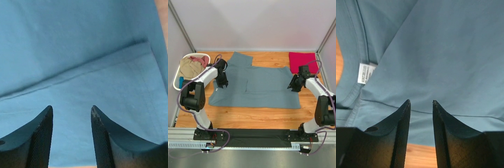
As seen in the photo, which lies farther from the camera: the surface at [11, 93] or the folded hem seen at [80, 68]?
the surface at [11, 93]

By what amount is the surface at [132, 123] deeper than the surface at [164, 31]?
5.2 cm

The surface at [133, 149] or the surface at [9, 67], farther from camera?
the surface at [9, 67]

